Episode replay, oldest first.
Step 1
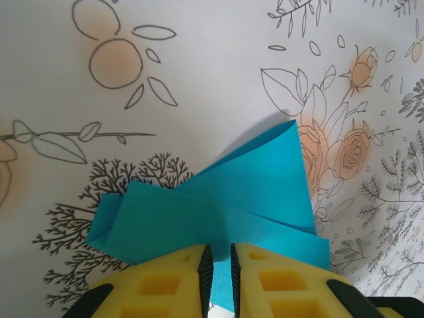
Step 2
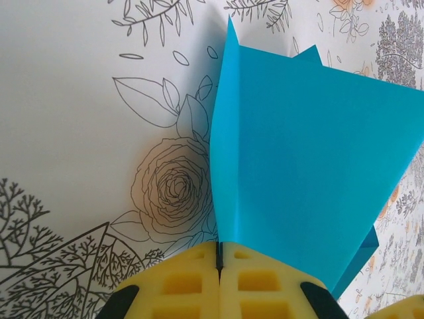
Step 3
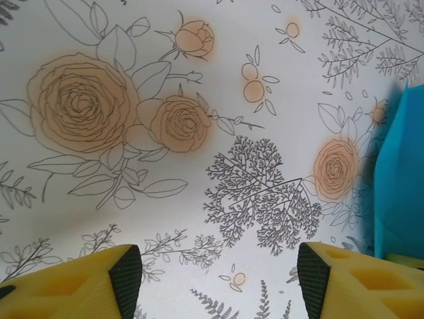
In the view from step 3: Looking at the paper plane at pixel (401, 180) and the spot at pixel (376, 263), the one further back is the paper plane at pixel (401, 180).
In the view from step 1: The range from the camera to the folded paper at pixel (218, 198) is 9 centimeters.
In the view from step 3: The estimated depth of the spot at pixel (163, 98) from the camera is 12 centimeters.
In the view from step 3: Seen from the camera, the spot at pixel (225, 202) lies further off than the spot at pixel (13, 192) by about 4 centimeters.
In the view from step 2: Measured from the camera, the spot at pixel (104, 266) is 8 centimeters away.
